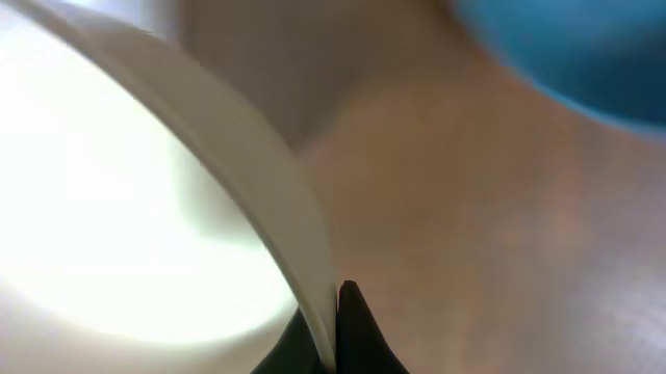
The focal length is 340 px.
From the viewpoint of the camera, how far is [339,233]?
0.792ft

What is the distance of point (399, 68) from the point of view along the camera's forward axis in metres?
0.19

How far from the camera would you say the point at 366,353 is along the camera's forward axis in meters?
0.06

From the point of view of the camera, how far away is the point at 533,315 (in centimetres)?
18.4

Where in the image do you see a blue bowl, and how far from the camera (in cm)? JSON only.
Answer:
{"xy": [583, 52], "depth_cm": 14.4}

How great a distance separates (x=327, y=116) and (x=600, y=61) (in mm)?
143

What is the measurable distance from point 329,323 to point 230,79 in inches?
9.33

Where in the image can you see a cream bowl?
[136,208]

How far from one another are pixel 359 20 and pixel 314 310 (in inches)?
7.09

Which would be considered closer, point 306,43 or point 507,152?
point 507,152

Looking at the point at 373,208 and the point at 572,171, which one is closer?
the point at 572,171

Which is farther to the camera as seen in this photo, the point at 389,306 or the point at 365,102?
the point at 389,306

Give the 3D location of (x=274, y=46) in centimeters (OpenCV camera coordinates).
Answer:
(-3.9, -9.7, 23.4)

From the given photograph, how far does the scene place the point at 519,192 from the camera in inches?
6.81

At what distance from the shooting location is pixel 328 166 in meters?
0.23

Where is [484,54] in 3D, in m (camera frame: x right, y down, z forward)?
(0.077, -0.065, 0.167)

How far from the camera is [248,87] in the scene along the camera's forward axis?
25.6cm

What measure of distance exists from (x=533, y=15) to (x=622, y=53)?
0.128 feet

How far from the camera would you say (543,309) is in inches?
7.10
